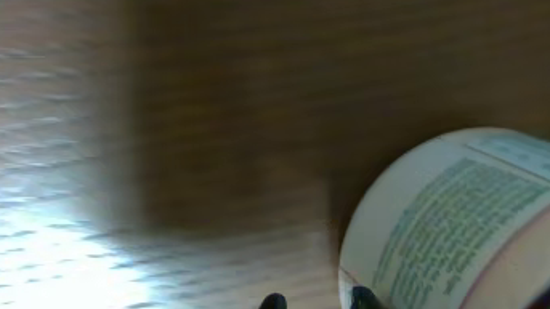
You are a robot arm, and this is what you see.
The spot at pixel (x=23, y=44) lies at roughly 0.102 m from the camera.
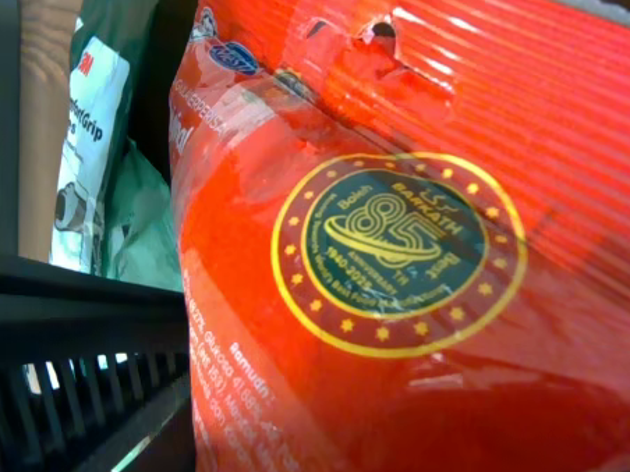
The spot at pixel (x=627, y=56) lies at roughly 0.066 m from the camera.
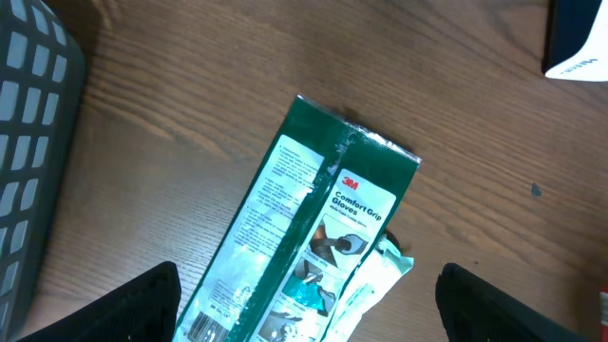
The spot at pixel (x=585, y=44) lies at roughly 0.280 m from the camera.
